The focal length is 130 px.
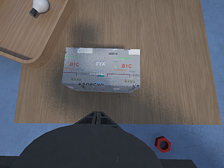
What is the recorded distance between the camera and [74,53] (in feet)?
0.503

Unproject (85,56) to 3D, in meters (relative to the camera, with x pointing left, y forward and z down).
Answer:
(0.034, 0.153, -0.034)

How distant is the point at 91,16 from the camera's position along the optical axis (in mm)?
239

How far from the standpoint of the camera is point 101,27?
23.6cm

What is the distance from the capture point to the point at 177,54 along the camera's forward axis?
22.9 centimetres

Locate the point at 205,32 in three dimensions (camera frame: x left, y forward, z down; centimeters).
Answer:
(-16.7, 23.8, -9.4)

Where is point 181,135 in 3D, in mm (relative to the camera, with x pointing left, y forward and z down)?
(-107, 205, 80)

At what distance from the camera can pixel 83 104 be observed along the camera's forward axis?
21.0 cm

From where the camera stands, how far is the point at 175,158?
7.86 inches

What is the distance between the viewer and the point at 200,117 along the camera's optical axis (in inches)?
8.31

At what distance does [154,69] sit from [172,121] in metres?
0.090

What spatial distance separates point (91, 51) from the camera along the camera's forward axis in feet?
0.506

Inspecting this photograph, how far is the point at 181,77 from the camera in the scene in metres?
0.222

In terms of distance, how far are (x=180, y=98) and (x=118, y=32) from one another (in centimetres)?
15.8
